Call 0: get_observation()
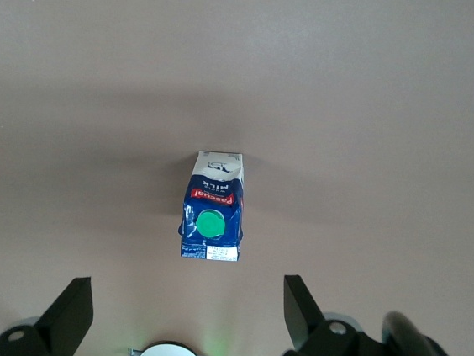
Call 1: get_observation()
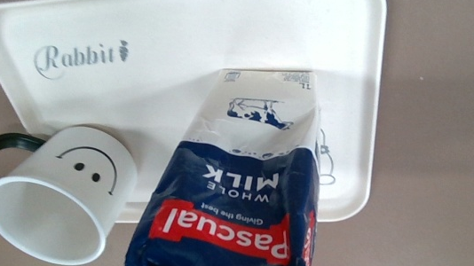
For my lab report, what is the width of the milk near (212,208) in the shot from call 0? 7.1 cm
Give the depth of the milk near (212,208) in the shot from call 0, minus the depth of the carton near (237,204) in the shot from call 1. 25.1 cm
